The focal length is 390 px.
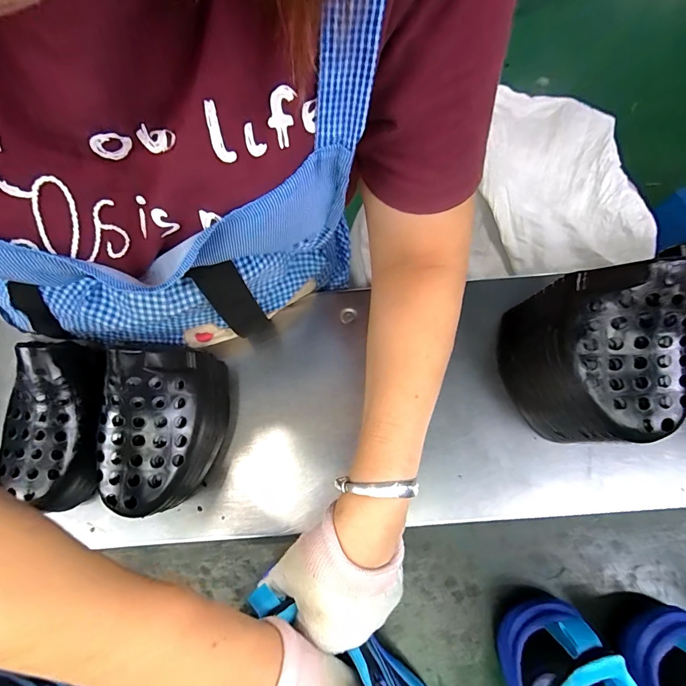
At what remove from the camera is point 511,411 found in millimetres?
363

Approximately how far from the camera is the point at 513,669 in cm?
29.9

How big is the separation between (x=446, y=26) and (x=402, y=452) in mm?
220

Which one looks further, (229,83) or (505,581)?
(505,581)

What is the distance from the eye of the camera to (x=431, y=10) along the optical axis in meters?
0.17

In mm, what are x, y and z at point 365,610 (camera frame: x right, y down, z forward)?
(14, 174, 240)

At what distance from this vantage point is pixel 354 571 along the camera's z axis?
22.9cm

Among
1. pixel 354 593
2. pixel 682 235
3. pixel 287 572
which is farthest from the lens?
pixel 682 235

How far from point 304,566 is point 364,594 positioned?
4.2cm

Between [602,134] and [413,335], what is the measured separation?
25.27 inches

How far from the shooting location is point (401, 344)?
27.0 centimetres

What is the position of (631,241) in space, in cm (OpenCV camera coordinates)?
(44.4, -15.3, 62.1)

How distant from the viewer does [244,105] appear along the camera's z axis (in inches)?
6.69

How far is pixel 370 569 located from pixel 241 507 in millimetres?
155

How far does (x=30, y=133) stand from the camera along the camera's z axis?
162 mm

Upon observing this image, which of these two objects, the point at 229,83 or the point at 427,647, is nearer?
the point at 229,83

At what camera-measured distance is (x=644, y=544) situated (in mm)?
346

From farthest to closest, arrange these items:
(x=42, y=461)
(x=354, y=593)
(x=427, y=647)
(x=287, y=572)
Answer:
1. (x=427, y=647)
2. (x=42, y=461)
3. (x=287, y=572)
4. (x=354, y=593)

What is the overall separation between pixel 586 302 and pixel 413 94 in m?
0.19

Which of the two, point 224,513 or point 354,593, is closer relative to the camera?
point 354,593

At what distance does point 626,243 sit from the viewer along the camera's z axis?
0.62 meters

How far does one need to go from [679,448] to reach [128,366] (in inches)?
18.63

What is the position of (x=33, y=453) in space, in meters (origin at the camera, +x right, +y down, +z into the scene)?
(-0.248, 0.089, 0.295)
